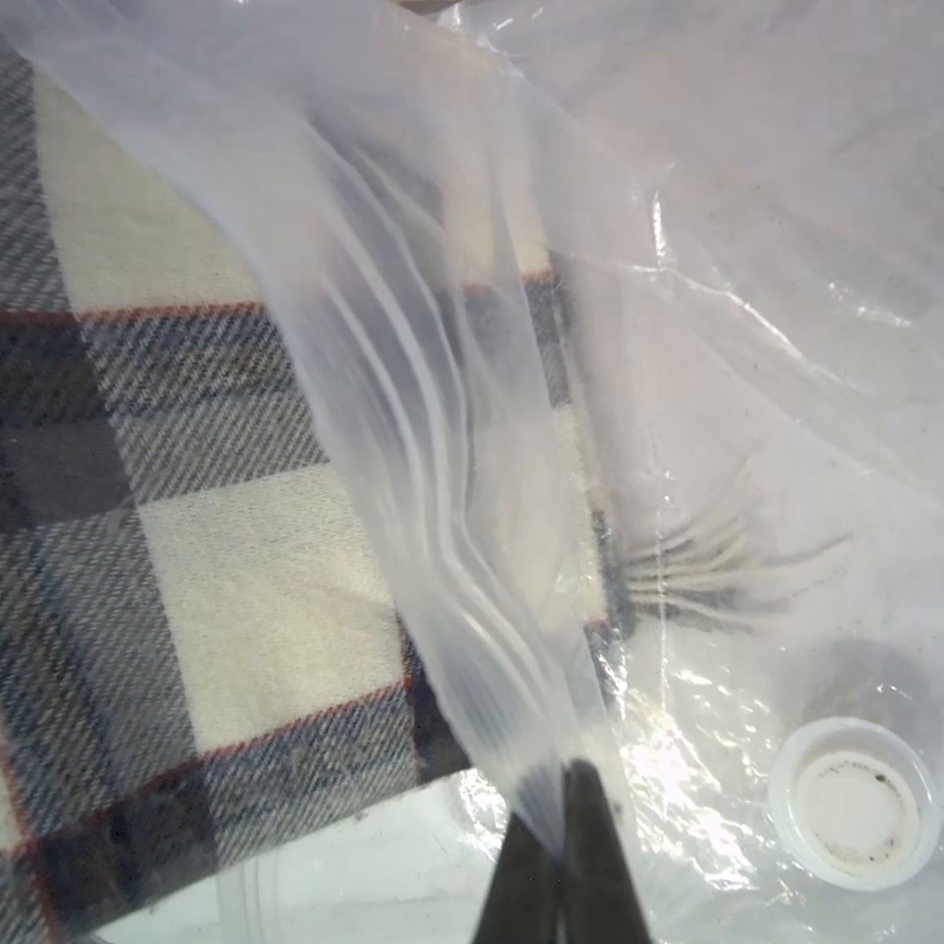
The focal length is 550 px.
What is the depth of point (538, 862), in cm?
7.2
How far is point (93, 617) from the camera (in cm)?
13.0
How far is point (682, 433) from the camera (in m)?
0.232
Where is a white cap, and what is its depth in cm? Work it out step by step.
Location: (852, 800)
Opposite edges: (773, 822), (932, 786)
Size in pixels = sqrt((932 - 773)**2 + (822 - 786)**2) = 163 px
Real size ~ 6.0 cm
Depth = focal length * real size / size in pixels = 550 * 6.0 / 163 = 20.2 cm
